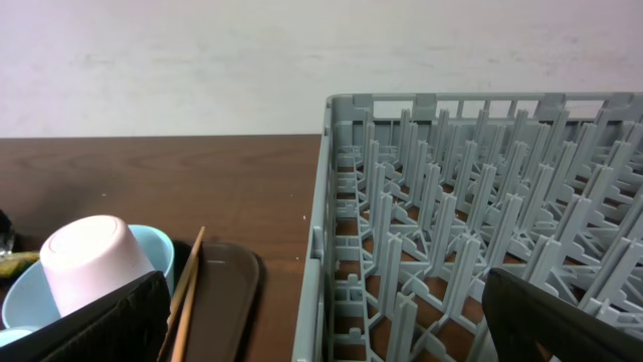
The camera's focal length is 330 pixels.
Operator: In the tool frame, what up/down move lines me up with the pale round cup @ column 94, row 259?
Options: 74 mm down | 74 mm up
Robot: 74 mm down
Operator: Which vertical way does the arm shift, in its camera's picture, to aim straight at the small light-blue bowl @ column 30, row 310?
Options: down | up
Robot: down
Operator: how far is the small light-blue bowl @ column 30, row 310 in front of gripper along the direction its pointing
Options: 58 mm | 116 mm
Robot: 116 mm
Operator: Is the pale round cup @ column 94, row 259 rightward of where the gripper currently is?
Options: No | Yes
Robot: No
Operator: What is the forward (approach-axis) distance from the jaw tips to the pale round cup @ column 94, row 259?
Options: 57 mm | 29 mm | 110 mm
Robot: 110 mm
